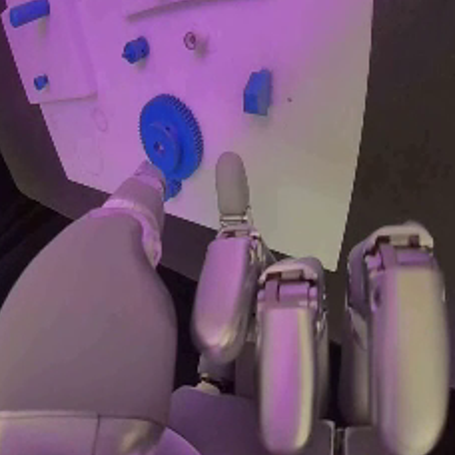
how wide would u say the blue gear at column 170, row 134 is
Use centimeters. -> around 5.2 centimeters
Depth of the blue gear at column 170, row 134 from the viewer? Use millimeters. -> around 210 millimeters
